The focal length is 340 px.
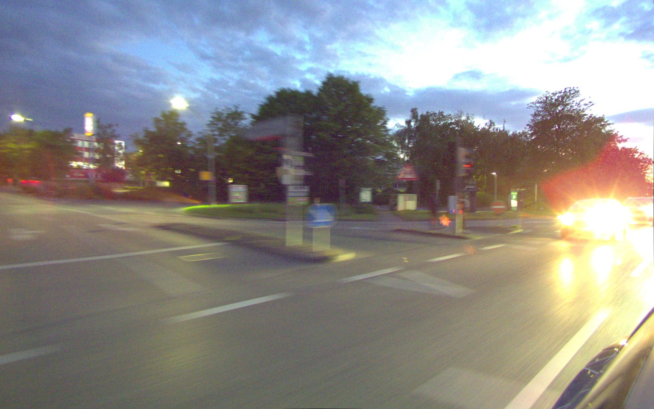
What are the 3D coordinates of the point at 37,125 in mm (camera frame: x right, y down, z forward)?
(-34903, -8886, 41430)

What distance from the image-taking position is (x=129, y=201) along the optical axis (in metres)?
38.1

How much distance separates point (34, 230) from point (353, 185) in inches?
921

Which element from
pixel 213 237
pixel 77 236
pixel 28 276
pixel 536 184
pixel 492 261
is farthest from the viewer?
pixel 536 184

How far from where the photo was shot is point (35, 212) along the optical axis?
2321cm

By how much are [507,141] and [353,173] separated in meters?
53.6

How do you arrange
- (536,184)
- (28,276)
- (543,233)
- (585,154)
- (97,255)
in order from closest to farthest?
(28,276) < (97,255) < (543,233) < (536,184) < (585,154)

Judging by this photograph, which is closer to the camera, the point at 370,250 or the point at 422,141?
the point at 370,250

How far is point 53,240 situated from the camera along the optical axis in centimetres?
1178

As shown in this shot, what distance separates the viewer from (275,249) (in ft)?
30.3

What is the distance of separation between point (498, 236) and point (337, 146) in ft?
63.4

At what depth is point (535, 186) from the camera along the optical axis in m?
39.4

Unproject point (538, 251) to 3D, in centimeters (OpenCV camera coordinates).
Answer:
(610, 136, 954)

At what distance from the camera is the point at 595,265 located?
742cm

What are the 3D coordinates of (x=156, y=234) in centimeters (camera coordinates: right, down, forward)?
(-650, 129, 1326)

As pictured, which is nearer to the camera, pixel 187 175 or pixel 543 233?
pixel 543 233

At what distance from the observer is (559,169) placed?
4763 centimetres

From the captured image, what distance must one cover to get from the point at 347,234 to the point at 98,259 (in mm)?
8803

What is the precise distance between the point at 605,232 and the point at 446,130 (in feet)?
171

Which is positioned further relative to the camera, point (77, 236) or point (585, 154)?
point (585, 154)

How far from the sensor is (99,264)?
7.85 meters

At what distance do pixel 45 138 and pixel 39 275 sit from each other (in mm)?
42187

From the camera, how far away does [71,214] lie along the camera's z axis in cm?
2265
